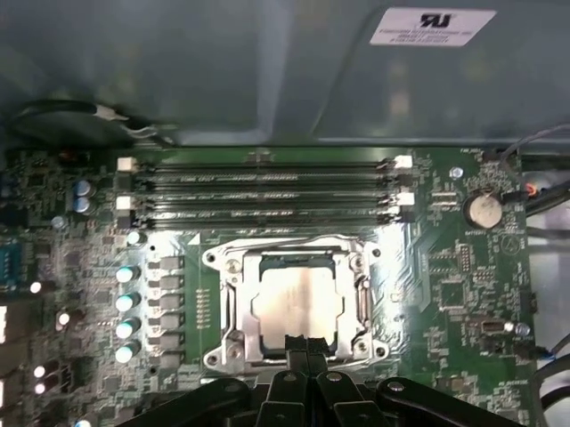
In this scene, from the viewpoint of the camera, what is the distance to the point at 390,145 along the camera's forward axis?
0.690ft

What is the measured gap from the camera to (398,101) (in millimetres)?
153

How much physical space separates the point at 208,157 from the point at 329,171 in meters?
0.071

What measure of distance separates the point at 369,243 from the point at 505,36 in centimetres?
12.5

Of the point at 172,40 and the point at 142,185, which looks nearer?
the point at 172,40

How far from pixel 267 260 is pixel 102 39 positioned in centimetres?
12.8

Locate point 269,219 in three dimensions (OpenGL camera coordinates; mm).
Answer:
(-9, -1, -202)

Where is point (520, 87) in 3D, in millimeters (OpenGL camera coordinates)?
(94, 52, -139)

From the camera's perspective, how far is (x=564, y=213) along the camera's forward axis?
23.5cm

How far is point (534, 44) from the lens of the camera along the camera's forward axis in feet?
0.353

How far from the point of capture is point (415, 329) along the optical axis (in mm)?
205

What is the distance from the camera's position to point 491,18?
0.096m

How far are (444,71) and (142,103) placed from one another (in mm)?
124

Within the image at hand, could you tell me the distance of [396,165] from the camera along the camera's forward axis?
19.6cm

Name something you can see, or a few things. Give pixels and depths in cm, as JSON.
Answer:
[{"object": "round silver coin battery", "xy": [485, 211], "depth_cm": 20.8}, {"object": "green motherboard", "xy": [436, 294], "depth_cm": 20.8}, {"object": "cpu", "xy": [296, 303], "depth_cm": 19.3}]

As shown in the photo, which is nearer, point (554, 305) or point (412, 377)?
point (412, 377)

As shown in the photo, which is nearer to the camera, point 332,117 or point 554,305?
point 332,117

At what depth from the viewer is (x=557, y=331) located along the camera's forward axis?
0.744 feet
